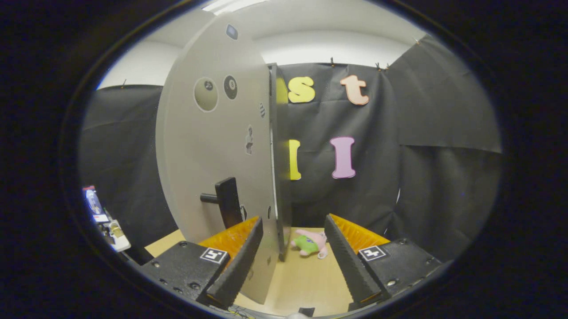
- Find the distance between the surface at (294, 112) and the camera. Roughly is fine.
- About 864mm.
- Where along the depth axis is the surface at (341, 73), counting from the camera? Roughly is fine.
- About 781mm.
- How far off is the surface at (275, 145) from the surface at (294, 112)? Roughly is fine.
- About 546mm.
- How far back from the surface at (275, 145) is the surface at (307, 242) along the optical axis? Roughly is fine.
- About 193mm.
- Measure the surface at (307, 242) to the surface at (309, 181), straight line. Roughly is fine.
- About 448mm.
